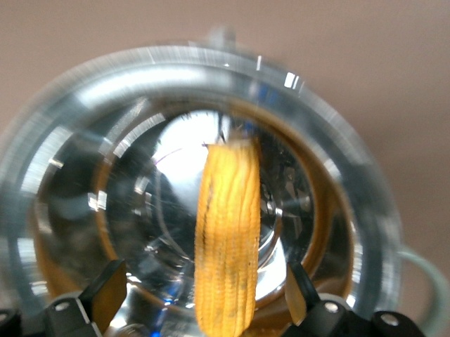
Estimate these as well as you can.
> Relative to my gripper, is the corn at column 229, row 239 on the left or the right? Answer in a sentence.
Compared with the jaws, the corn at column 229, row 239 is off to the right.
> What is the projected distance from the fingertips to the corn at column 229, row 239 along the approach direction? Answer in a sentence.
To be level with the corn at column 229, row 239, the gripper must still advance 1.6 cm.
